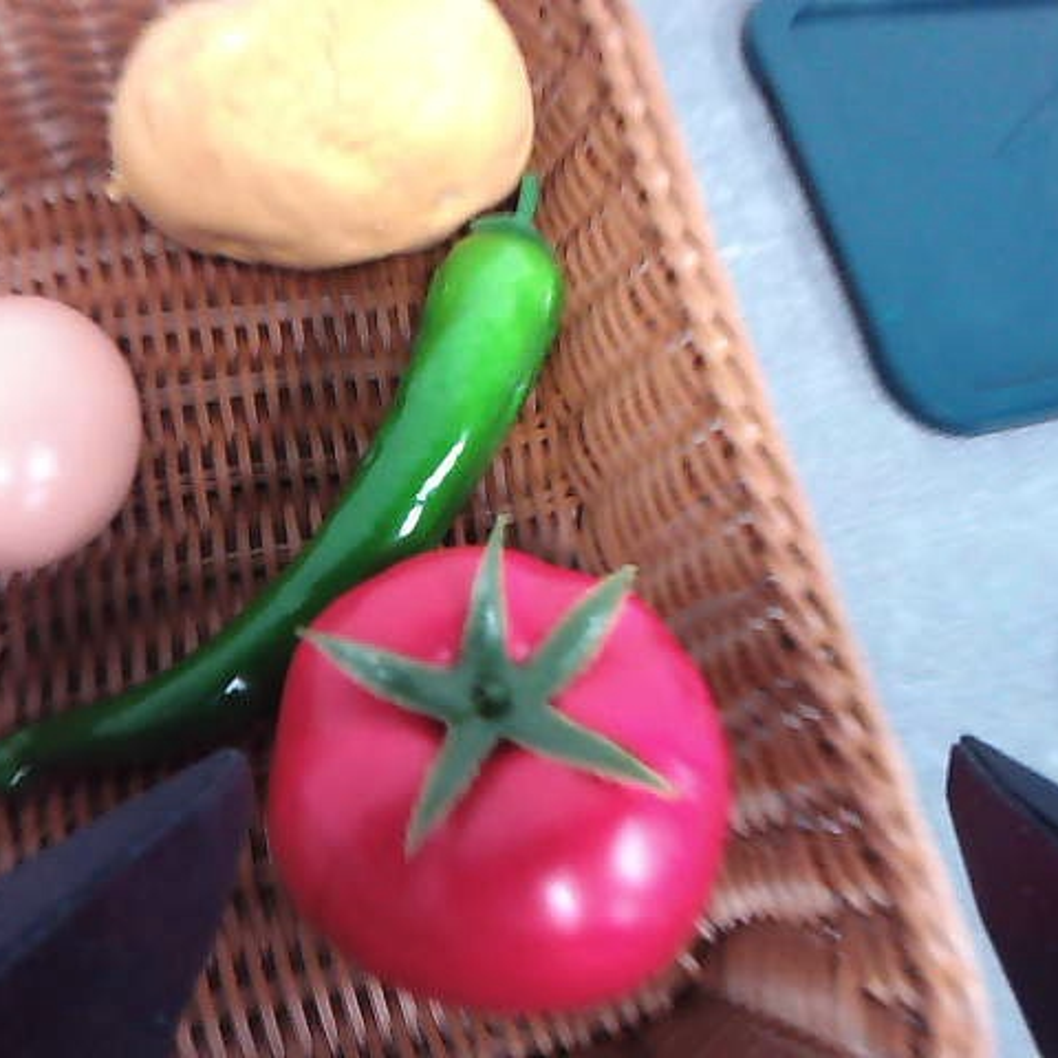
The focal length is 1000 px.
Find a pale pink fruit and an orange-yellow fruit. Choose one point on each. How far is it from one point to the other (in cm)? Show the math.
Pale pink fruit: pixel (14, 430), depth ≈ 18.9 cm
Orange-yellow fruit: pixel (325, 122), depth ≈ 20.5 cm
Difference across the image ≈ 8.4 cm
Depth difference = 20.5 − 18.9 = 1.6 cm
Total distance = √(difference across the image² + depth difference²) = √(8.4² + 1.6²) = 8.6 cm
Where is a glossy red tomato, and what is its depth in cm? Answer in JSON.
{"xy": [501, 781], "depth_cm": 15.2}
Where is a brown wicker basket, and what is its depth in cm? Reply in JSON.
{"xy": [763, 532], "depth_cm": 19.6}
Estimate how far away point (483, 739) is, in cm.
15.4
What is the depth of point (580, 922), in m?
0.149
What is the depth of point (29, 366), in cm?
19.2
